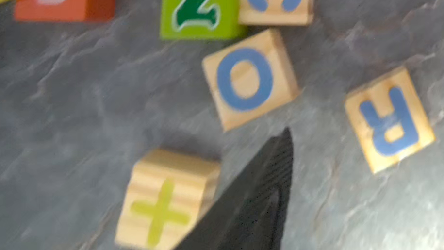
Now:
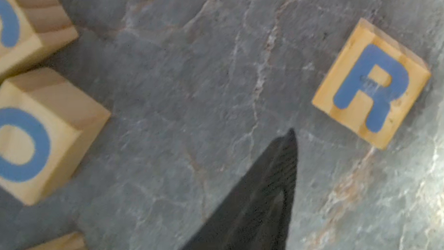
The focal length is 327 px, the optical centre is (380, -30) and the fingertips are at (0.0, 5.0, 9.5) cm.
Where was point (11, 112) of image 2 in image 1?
[258, 55]
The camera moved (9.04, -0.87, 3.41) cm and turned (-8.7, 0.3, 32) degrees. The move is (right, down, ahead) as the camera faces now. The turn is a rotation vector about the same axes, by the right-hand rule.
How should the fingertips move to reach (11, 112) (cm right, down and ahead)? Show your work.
Match in image 1: (258, 55)
Lens distortion: small
Corrected for the turn = (258, 55) rotated by (8.7, -0.3, -32) degrees = (309, 56)
Parallax in x = 309 - 11 = 298 px
Pixels from centre = 309 - 380 = -71 px
Depth = (focal length × move right - pixels from centre × move ahead) / parallax = (327 × 9.04 - (-71) × 3.41) / 298 = (2956.08 - (-242.11)) / 298 = 3198.19 / 298 = 10.7 cm
Right of the camera ≈ -12.1 cm
Down from the camera ≈ 4.4 cm
Offset = (right, down, depth) - fingertips = (-12.1, 4.4, 10.7) - (0.0, 5.0, 9.5) = (-12.1, -0.6, 1.2) cm
Between the fingers? no
